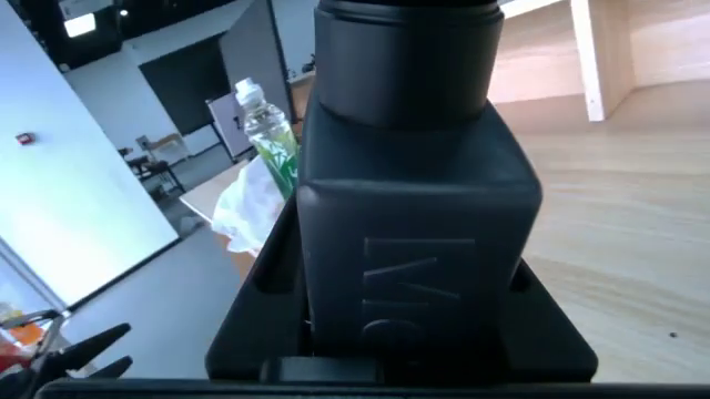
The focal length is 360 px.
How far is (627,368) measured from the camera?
0.234 m

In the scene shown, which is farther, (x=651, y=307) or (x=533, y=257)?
(x=533, y=257)

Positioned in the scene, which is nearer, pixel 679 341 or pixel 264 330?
pixel 264 330

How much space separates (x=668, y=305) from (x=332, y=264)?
31.3cm

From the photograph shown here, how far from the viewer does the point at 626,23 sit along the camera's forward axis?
0.478 meters

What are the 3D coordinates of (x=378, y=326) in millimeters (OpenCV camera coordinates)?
(5, 24, 70)

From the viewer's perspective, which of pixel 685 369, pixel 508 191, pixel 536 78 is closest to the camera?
pixel 508 191

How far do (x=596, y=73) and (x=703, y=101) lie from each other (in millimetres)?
127

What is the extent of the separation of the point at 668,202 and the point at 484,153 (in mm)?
412

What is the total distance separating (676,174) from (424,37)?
46.5 cm

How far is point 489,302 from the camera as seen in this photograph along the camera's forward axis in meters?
0.066

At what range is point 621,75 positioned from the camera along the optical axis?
19.14 inches

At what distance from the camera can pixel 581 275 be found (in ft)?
1.034

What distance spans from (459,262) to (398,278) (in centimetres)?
1.1

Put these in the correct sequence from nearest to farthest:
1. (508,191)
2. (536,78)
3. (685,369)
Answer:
(508,191) → (685,369) → (536,78)

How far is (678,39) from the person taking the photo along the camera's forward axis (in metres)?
0.449

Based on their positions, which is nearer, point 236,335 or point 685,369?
point 236,335

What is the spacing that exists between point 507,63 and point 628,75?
0.189m

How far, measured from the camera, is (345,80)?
2.45 inches

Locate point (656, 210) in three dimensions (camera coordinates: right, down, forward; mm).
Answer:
(296, 8, 350)

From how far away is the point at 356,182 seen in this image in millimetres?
54

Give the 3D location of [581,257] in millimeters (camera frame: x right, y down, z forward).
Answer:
(212, 52, 333)

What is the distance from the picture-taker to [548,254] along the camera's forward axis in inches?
13.90
